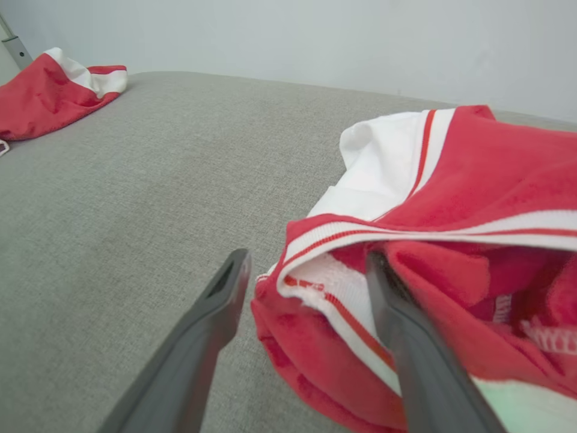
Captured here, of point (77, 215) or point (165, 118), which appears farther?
point (165, 118)

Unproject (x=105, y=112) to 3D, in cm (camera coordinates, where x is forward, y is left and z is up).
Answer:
(37.2, 22.3, 12.7)

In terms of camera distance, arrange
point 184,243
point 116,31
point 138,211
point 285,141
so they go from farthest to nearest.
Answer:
point 116,31 → point 285,141 → point 138,211 → point 184,243

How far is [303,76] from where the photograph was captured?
0.599 metres

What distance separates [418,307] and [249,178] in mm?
175

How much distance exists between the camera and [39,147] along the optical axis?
0.330 metres

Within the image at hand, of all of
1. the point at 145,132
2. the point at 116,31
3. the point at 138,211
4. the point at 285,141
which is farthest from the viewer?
the point at 116,31

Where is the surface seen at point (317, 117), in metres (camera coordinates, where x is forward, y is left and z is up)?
(0.294, -0.029, 0.098)

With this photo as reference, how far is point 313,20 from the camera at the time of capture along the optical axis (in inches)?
20.25

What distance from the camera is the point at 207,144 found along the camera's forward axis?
273 mm

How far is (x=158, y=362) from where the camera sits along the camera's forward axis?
66 mm

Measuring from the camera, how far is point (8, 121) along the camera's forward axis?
34.6 centimetres

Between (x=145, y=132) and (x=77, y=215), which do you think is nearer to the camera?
(x=77, y=215)

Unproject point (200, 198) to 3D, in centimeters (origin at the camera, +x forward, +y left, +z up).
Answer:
(22.2, 6.4, 1.3)

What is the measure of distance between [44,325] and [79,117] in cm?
28.4

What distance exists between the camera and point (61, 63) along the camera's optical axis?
1.207 feet

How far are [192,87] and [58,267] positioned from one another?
28.6cm

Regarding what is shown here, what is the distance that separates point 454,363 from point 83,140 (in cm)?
37.7

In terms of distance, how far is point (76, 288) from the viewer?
0.190 meters

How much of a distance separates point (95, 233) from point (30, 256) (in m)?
0.050

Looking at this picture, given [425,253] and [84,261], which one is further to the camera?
[84,261]

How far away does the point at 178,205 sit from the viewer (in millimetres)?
220

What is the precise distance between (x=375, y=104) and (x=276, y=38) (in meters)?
0.362
